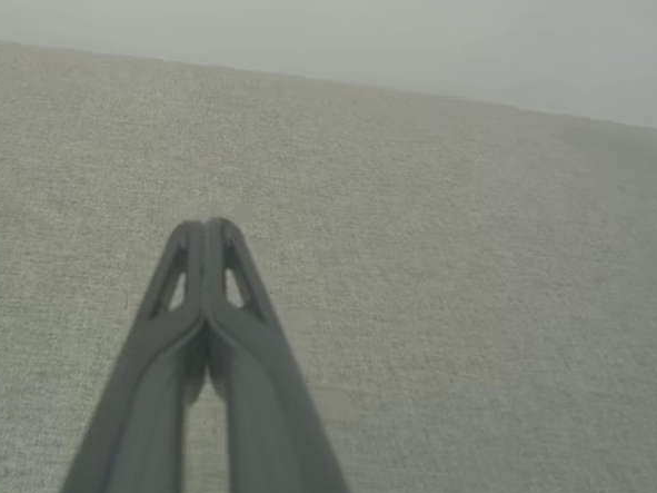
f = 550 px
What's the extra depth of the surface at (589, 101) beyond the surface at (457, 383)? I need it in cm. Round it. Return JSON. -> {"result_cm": 51}
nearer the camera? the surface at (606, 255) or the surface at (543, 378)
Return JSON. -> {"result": "surface at (543, 378)"}
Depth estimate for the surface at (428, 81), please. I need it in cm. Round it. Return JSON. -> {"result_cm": 68}
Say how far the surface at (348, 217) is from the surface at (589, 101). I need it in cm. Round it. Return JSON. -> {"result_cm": 58}
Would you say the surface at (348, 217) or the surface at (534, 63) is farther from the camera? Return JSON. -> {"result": "surface at (534, 63)"}
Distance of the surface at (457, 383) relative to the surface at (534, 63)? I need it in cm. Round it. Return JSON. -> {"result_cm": 57}
